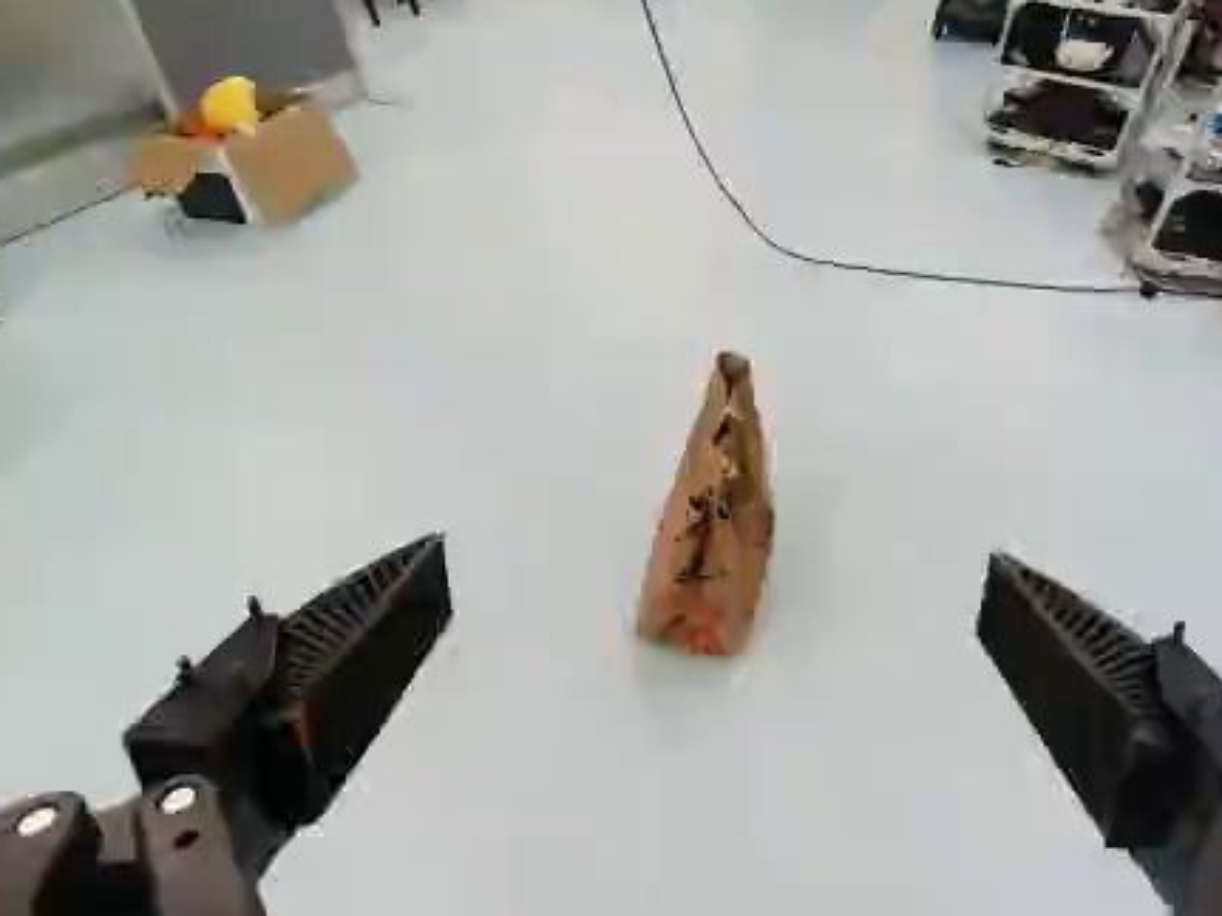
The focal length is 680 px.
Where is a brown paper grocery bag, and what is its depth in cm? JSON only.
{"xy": [713, 531], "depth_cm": 97.3}
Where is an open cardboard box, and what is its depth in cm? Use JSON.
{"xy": [293, 165], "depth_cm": 213.3}
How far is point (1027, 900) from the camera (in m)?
0.831
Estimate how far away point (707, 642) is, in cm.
104.8
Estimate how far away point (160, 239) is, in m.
2.087
